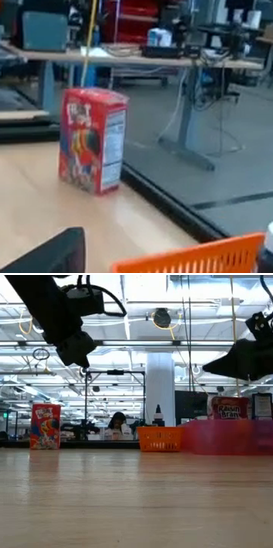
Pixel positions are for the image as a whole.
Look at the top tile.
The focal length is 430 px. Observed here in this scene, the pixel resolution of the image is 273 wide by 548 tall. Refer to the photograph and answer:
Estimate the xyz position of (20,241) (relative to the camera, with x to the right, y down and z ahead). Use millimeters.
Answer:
(-112, 103, 411)

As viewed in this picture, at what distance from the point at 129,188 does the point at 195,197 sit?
6.891 ft

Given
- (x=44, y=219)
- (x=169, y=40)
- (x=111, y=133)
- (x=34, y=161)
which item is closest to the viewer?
(x=44, y=219)

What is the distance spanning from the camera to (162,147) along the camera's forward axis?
3465mm

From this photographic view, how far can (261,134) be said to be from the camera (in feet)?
13.74

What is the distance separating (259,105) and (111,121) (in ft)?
16.75

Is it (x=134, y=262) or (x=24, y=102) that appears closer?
(x=134, y=262)

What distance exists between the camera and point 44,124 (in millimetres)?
732

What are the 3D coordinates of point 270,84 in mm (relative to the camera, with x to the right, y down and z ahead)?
(1988, -763, 6354)

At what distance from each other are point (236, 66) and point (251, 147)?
105.8 centimetres

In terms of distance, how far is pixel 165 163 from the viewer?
3109mm

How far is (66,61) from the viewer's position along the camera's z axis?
2275 mm

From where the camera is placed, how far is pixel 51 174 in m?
0.58

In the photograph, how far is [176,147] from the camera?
3.37m

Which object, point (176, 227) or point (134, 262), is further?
point (176, 227)

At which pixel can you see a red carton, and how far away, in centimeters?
[93, 139], 51.2 centimeters

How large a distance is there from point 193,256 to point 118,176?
236 millimetres

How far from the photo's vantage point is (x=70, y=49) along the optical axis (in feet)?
7.94
